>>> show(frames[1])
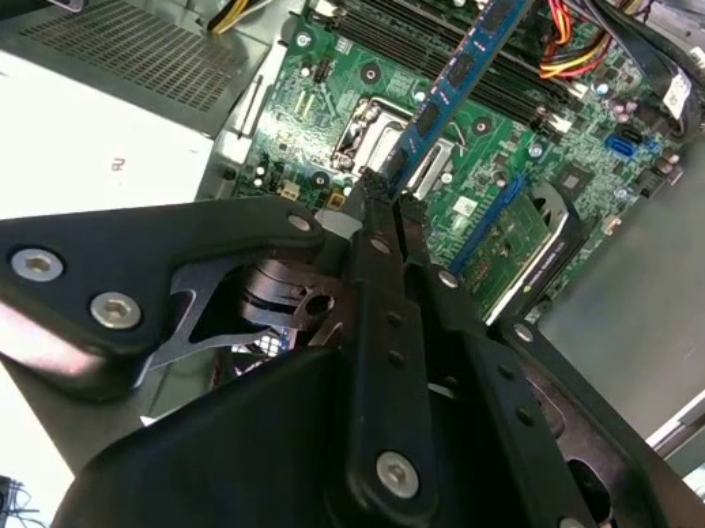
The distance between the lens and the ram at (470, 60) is 6.2 inches.
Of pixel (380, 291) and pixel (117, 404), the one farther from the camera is pixel (380, 291).
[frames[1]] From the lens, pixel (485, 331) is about 4.5 inches away.
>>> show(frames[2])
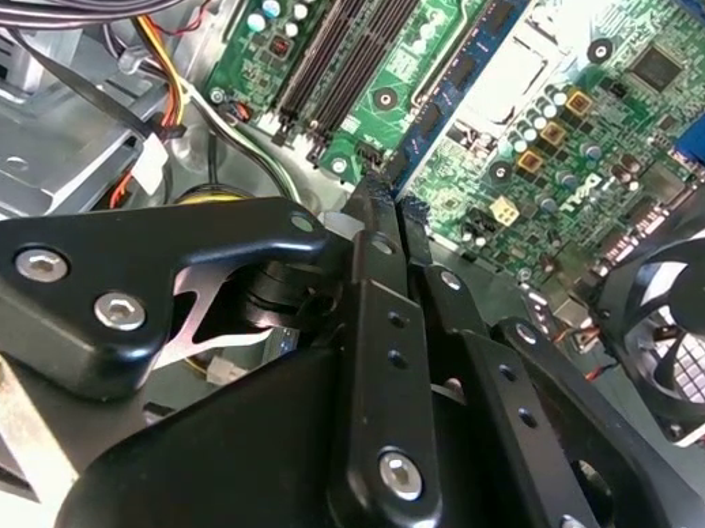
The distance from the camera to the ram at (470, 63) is 7.0 inches.
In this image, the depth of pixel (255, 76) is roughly 10.4 inches.
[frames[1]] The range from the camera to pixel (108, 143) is 7.4 inches.
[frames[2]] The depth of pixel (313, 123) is 10.7 inches.
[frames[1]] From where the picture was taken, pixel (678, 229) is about 12.6 inches away.
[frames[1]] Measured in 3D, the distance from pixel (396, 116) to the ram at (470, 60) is 6.4 inches.
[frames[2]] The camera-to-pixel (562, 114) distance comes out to 10.8 inches.
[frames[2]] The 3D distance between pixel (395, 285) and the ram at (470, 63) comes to 3.9 inches.
